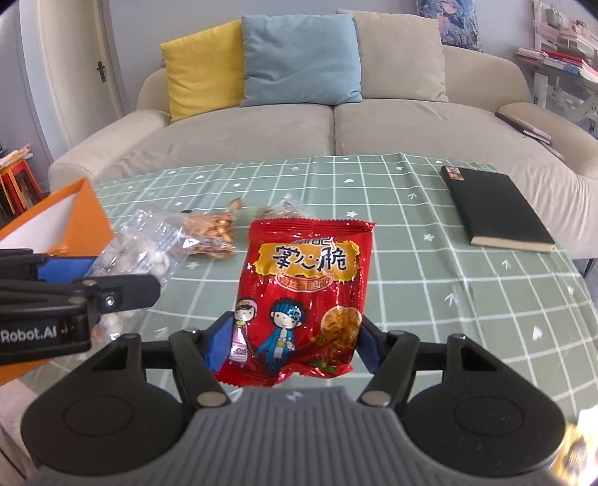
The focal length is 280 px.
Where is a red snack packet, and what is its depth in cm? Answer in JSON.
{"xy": [303, 295], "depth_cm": 13.6}
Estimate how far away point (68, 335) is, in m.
0.072
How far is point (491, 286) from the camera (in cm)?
24.3
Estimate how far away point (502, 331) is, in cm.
20.3
